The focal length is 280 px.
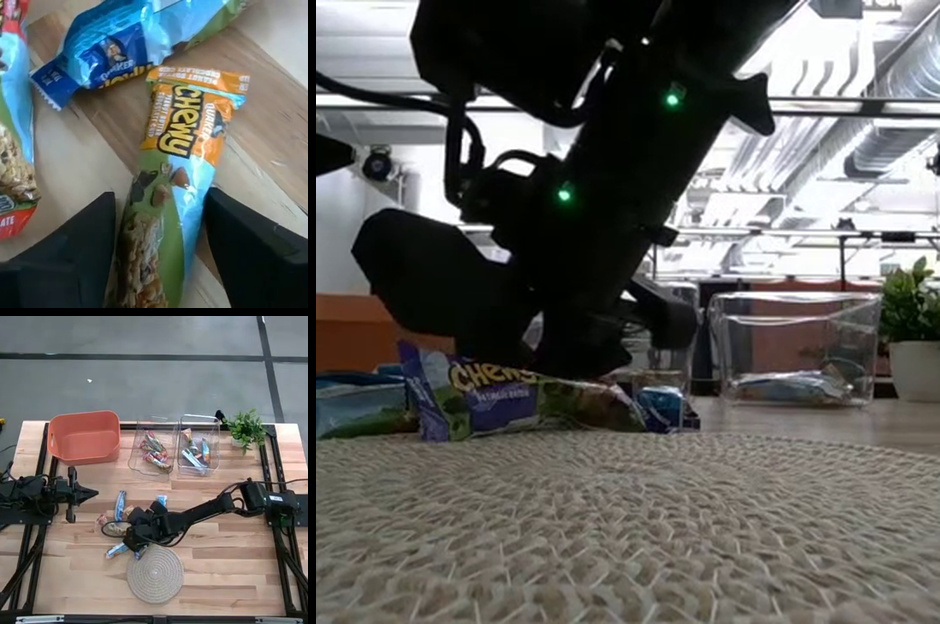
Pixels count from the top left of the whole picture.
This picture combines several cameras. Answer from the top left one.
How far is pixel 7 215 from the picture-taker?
9.3 cm

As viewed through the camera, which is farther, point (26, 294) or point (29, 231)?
point (29, 231)

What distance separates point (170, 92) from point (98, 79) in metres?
0.028

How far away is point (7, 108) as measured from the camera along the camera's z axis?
0.324 ft

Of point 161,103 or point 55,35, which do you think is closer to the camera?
point 161,103

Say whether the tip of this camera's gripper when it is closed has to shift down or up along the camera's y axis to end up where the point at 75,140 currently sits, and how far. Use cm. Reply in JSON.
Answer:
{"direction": "up", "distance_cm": 2.5}

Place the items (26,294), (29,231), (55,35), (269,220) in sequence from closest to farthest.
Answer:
(26,294)
(269,220)
(29,231)
(55,35)

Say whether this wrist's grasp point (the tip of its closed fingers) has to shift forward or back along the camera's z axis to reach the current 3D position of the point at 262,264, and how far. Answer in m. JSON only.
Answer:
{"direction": "back", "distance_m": 0.042}

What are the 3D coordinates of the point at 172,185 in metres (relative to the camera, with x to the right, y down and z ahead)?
(0.006, 0.010, 0.092)

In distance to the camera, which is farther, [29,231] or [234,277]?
[29,231]

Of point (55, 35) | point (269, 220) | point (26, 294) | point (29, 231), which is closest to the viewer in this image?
point (26, 294)

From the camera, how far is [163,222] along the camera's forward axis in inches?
3.40

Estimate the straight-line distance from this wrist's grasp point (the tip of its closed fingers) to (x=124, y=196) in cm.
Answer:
1.5

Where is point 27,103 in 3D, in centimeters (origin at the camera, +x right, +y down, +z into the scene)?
(-5.1, -2.1, 10.9)

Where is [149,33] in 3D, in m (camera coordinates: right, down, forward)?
(-0.002, -0.048, 0.110)

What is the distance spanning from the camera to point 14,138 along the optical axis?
9.8 centimetres

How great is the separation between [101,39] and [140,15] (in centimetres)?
1.8

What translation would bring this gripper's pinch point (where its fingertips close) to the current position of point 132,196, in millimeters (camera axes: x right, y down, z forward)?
(-10, -4, -13)

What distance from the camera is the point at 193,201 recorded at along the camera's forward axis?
0.092 metres

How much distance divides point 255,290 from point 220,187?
4.8 centimetres

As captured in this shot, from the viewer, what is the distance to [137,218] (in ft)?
0.292

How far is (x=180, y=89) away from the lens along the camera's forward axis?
109mm

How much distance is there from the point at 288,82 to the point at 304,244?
0.278 ft

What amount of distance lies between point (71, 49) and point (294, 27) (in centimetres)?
10.6

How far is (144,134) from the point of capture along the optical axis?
0.350 ft

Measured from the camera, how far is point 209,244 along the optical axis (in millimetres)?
99
